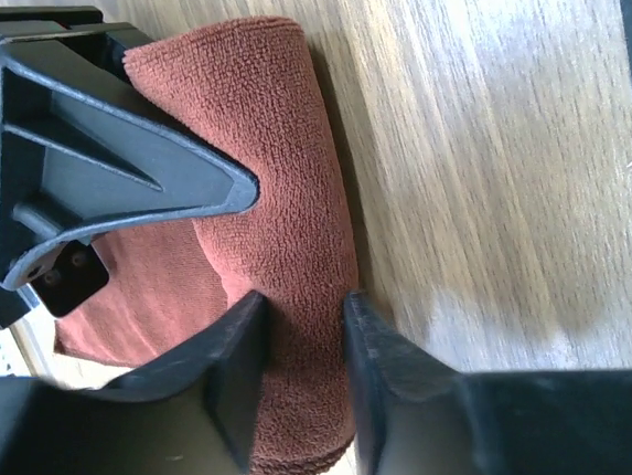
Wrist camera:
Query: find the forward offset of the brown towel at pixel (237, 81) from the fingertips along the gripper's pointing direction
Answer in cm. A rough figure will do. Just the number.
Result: 4
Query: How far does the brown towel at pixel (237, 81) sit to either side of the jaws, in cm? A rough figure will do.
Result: 2 left
